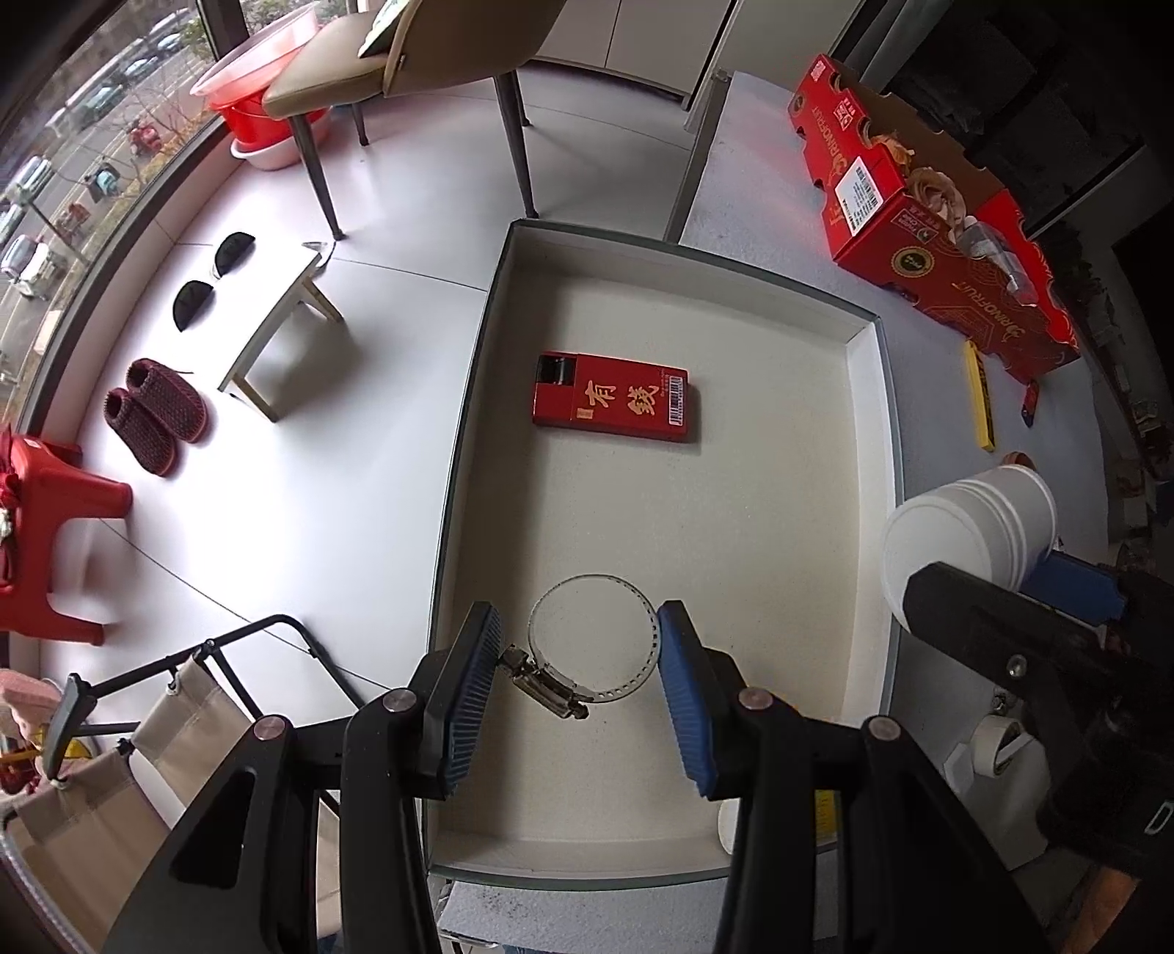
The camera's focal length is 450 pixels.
(1) distance camera the red box at pixel (588, 392)
A rough figure will do.
Solution: 19 centimetres
(2) How long would the red box at pixel (588, 392) be if I held it up to a ruler? A rough figure will do.
Solution: 7 centimetres
(3) So how far is the white tray at pixel (756, 521) from the red box at pixel (588, 392)? A rough figure will do.
Solution: 10 centimetres
